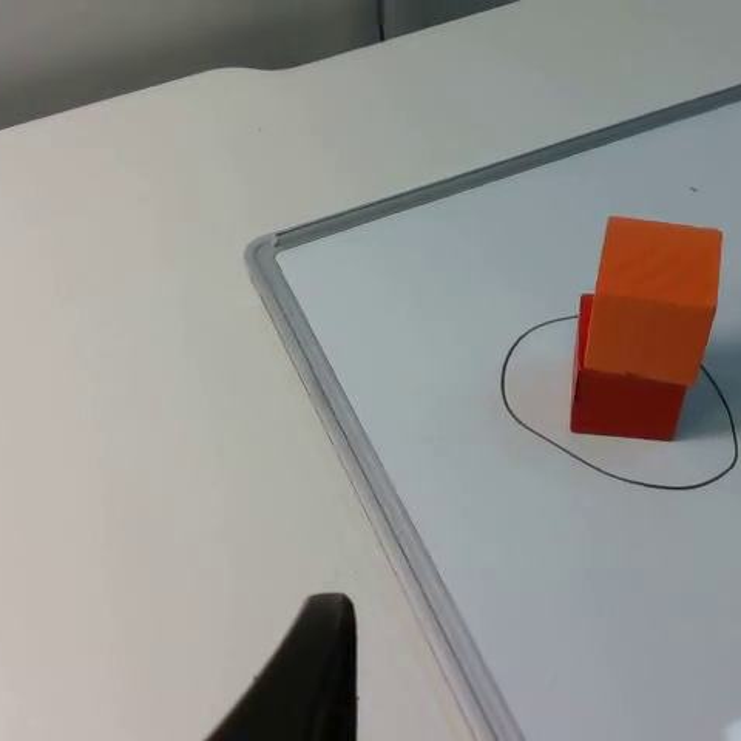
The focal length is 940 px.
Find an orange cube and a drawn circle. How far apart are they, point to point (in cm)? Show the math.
Orange cube: at (659, 269), depth: about 40.1 cm
Drawn circle: at (710, 479), depth: about 44.9 cm
Gap across the image: about 10.0 cm
Depth gap = 44.9 - 40.1 = 4.8 cm
Distance = sqrt(gap across the image^2 + depth gap^2) = sqrt(10.0^2 + 4.8^2) = 11.1 cm
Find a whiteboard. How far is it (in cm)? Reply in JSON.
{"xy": [598, 609], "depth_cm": 41.1}
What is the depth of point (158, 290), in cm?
57.2
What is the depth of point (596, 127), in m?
0.65
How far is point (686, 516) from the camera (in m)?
0.44
